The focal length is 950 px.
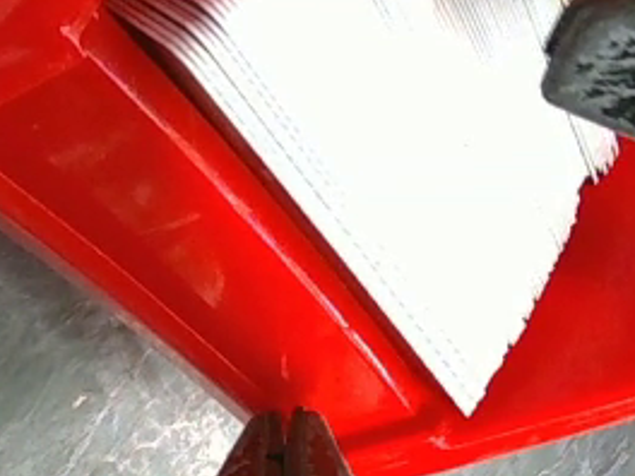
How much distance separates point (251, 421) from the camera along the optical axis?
5.37 inches

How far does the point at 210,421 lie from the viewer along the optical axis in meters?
0.184

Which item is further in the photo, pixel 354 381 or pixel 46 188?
pixel 354 381

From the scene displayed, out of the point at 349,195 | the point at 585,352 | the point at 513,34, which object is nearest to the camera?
the point at 349,195

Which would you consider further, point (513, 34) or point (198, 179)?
point (513, 34)

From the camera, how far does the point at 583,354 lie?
0.153m

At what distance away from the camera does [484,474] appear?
0.918ft

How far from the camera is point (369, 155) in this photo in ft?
0.368

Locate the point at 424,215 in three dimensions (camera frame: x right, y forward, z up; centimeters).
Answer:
(1.4, 12.3, 0.3)

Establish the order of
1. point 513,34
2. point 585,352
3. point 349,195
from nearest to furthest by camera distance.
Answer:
point 349,195 → point 513,34 → point 585,352

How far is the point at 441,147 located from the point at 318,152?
0.080 ft

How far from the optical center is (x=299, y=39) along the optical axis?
100 mm

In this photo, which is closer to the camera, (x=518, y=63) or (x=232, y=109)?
(x=232, y=109)

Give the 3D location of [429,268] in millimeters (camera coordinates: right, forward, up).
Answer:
(15, 126, -4)

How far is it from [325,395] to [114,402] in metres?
0.047

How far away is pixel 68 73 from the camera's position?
89 mm

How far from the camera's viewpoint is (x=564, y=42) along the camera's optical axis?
9.8 centimetres

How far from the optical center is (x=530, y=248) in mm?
148

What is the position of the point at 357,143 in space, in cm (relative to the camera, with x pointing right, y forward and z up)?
(0.5, 11.0, 1.1)

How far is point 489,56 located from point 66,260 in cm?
6.2
